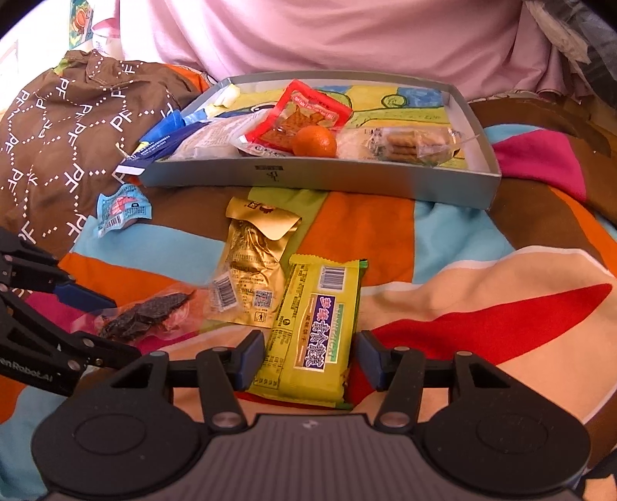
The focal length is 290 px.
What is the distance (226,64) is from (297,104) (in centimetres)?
25.8

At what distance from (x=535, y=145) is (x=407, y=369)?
0.798ft

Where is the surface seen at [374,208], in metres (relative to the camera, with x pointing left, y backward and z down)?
(-0.048, -0.213, -0.046)

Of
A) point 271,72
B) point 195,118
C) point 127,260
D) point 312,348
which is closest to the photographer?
point 312,348

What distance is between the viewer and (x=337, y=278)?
0.16m

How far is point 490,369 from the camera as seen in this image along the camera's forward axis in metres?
0.07

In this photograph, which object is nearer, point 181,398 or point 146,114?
point 181,398

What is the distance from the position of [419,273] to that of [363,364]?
0.10 m

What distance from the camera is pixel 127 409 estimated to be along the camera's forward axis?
2.04 inches

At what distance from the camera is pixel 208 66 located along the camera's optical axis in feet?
1.26

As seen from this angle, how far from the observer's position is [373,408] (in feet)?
0.39

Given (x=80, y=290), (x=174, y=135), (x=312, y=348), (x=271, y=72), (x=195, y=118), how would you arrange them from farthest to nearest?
(x=271, y=72) → (x=195, y=118) → (x=174, y=135) → (x=80, y=290) → (x=312, y=348)

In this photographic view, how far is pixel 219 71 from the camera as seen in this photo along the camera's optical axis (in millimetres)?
393

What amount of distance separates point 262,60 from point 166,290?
0.41m

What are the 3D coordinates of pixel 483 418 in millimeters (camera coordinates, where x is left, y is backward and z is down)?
(-40, -50, 35)

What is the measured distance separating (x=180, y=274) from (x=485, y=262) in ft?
0.74

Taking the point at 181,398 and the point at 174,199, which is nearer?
the point at 181,398

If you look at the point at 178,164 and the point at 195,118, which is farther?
the point at 195,118

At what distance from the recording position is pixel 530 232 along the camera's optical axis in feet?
0.51

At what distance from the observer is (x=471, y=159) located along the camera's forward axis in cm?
22.3

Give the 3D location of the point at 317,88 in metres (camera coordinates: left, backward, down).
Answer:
(-0.008, -0.364, -0.266)

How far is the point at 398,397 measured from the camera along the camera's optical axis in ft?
0.21

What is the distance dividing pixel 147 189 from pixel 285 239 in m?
0.19
